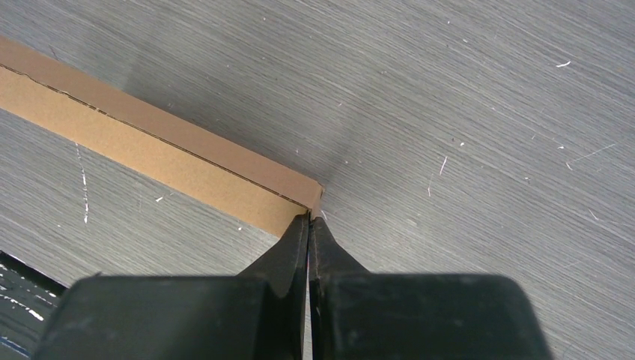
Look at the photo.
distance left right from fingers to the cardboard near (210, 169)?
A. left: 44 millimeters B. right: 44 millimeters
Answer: A. left: 44 millimeters
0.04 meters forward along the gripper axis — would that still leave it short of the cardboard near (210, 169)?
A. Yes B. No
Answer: B. No
